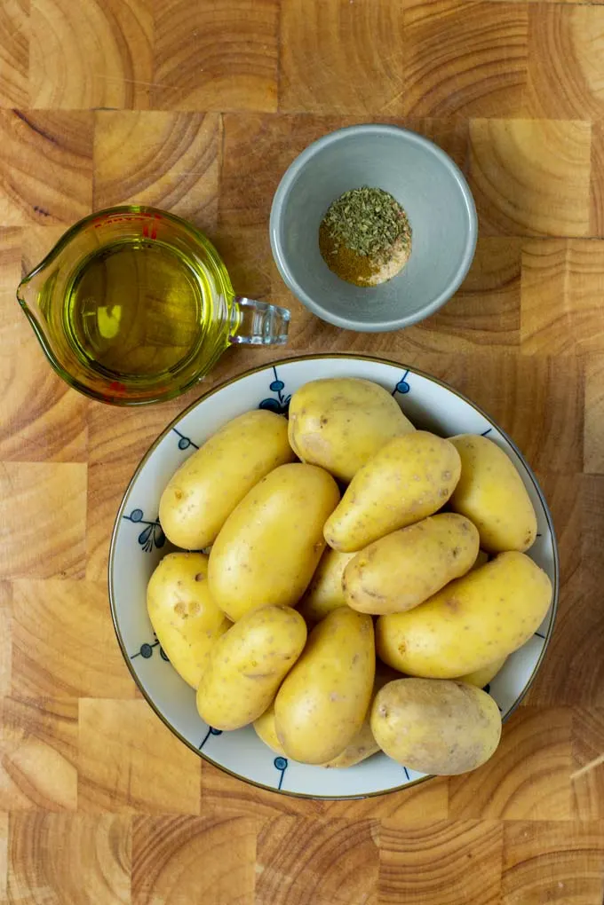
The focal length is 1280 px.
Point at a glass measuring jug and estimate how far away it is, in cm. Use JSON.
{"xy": [139, 306], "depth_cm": 67.7}
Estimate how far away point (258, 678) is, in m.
0.570
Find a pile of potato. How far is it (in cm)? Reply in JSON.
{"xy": [349, 582], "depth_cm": 57.0}
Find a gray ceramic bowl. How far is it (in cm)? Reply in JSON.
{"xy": [422, 207], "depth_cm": 67.8}
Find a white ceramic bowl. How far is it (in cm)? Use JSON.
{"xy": [152, 546], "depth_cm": 63.6}
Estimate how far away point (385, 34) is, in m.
0.681
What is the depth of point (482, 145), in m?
0.684
